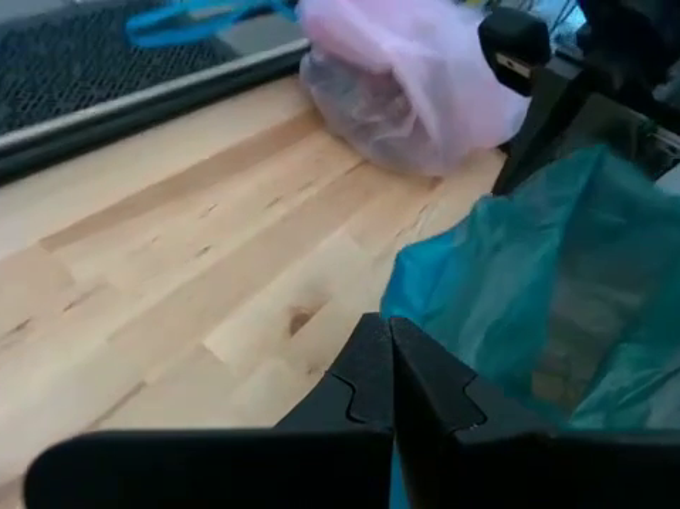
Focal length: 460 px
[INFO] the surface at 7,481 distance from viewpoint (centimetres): 25.6
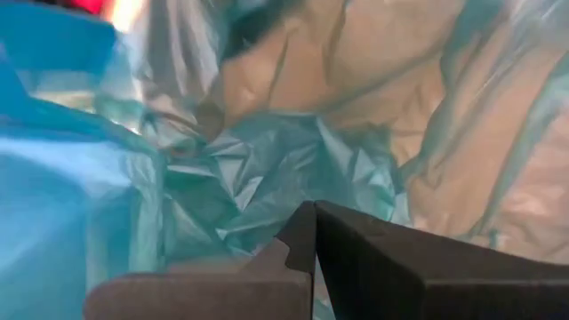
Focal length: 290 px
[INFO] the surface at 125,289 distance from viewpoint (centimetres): 3.5
